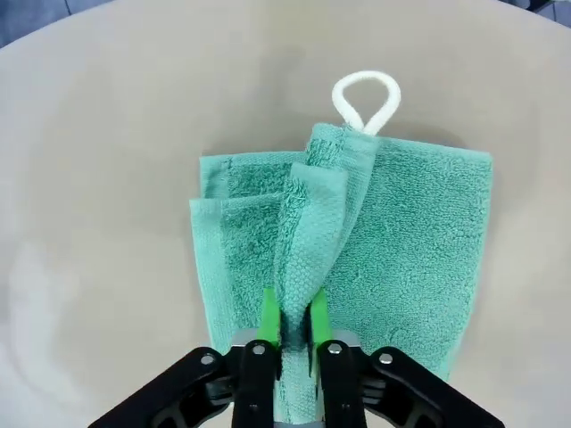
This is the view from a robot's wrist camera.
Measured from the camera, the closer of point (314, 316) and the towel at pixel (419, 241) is point (314, 316).
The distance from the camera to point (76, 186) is 188 millimetres.
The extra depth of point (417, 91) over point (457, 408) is 97 millimetres.
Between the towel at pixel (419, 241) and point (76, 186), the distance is 219 millimetres.
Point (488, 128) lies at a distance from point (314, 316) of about 160 millimetres.
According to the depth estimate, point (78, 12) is 154 millimetres from the camera.
